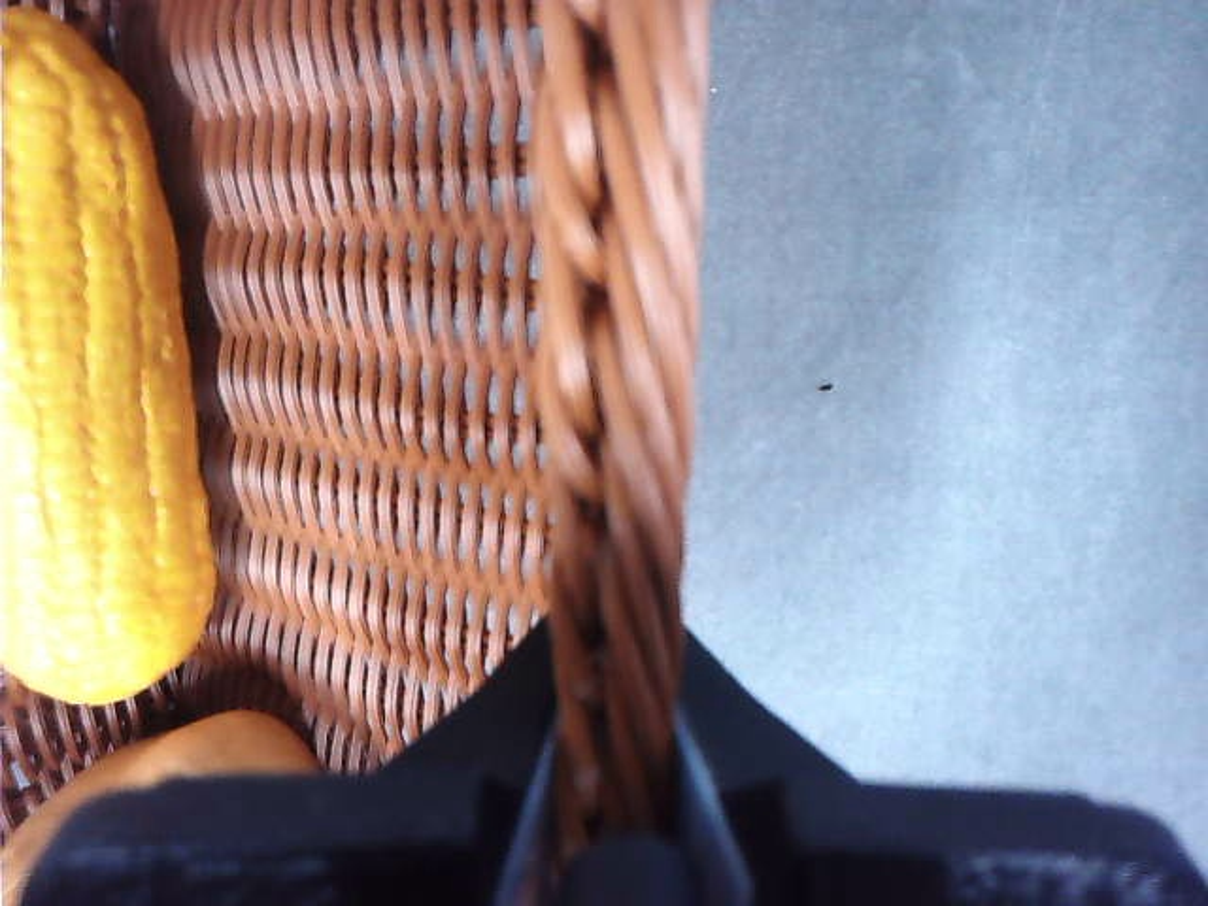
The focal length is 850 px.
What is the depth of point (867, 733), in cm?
34.5
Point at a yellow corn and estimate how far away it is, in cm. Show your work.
Pixel: (97, 380)
Edges: (108, 67), (108, 703)
Size in the image = 703 - 67 = 636 px
Real size ~ 14.3 cm
Distance from the camera = focal length * real size / size in the image = 850 * 14.3 / 636 = 19.1 cm
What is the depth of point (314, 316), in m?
0.187
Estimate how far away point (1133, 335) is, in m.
0.323
